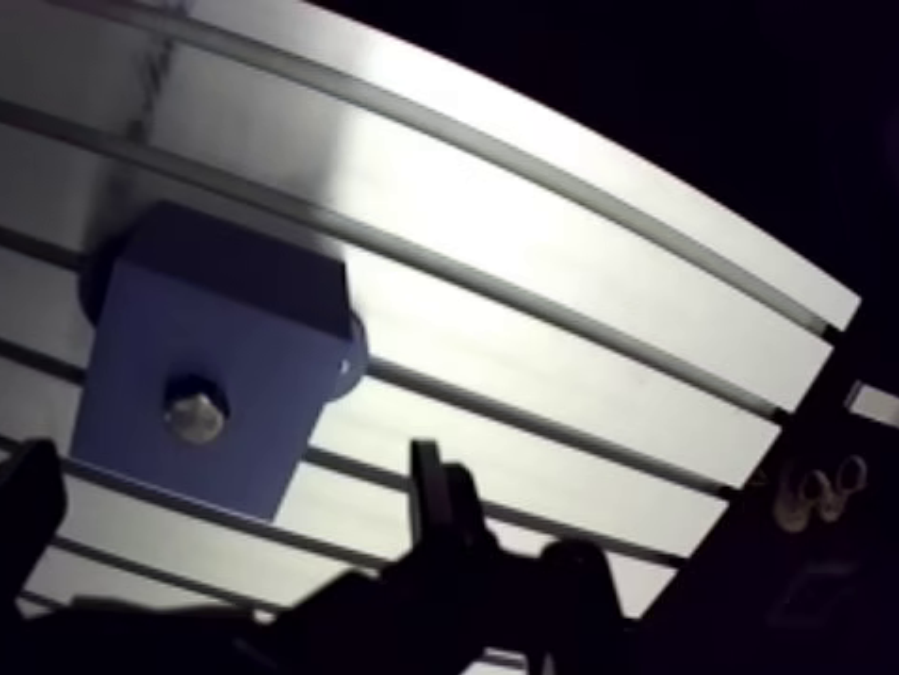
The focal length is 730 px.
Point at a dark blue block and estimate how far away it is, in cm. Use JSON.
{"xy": [225, 313], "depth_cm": 20.7}
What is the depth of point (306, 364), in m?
0.216
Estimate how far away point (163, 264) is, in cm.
20.6
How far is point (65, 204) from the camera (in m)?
0.257
